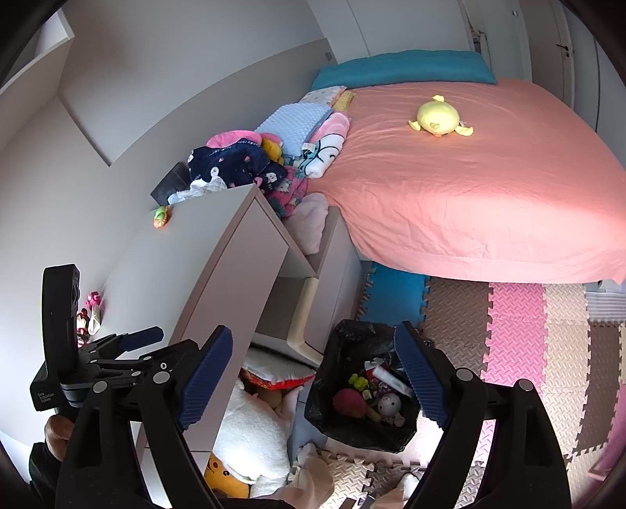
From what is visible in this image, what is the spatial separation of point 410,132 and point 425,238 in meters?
0.463

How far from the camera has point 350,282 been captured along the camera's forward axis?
0.913m

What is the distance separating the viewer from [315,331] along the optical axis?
2.156 ft

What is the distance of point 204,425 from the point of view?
313mm

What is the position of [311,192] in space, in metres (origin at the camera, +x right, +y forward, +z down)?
(-0.006, 0.802, -0.243)

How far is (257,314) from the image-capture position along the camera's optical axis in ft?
1.484

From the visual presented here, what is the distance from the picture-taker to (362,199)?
74.2 centimetres

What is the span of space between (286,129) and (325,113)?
0.242 m

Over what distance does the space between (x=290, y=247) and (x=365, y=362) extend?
53.3 centimetres

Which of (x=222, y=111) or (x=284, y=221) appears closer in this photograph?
(x=284, y=221)

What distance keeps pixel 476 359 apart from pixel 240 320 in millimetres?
817

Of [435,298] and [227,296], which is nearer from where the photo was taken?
[227,296]

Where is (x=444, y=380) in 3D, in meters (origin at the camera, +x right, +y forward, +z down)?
(0.049, 0.073, 0.044)

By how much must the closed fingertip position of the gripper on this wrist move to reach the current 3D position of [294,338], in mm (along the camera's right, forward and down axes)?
(-49, 446, 151)

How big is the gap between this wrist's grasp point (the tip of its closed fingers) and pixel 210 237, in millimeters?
308

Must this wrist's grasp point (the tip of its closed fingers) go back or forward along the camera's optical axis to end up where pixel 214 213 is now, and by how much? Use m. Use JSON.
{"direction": "forward", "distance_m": 0.282}

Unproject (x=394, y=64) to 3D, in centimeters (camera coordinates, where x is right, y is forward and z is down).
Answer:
(57.6, 118.6, -140.7)

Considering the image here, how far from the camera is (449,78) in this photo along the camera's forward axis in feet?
3.514

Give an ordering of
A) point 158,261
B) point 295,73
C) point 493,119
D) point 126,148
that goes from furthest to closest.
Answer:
point 295,73, point 493,119, point 126,148, point 158,261

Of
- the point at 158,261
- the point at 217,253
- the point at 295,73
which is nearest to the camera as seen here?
the point at 217,253

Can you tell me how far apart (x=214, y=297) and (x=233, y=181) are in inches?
15.85

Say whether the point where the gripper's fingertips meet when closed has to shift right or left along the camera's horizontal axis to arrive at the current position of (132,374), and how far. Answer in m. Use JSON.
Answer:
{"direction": "left", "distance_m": 0.122}

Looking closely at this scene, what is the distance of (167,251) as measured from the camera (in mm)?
416

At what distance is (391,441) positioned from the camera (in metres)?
0.495

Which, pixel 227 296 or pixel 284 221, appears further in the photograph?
pixel 284 221

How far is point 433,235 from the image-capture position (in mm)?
716

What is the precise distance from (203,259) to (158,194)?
525 millimetres
